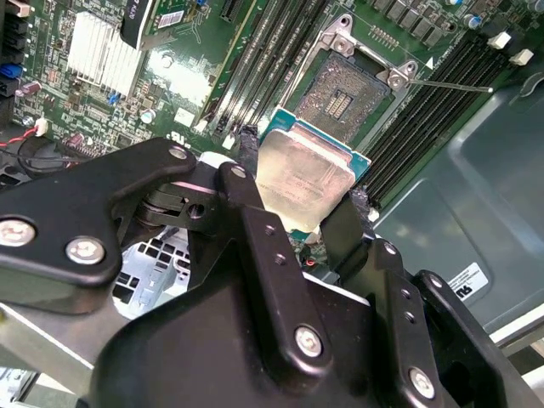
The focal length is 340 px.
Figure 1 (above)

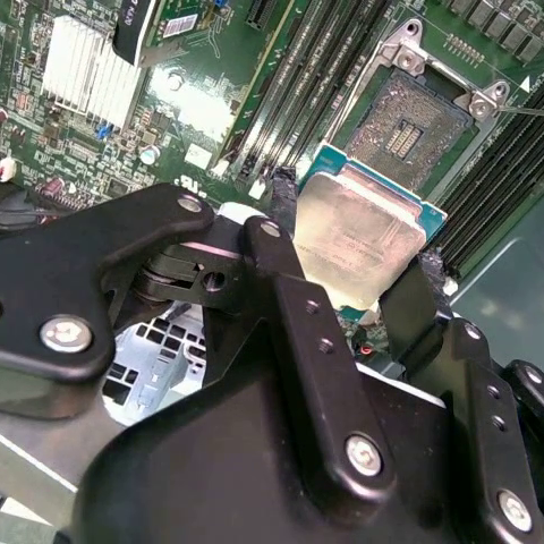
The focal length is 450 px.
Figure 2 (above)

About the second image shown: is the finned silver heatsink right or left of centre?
left
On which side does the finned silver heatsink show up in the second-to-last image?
left
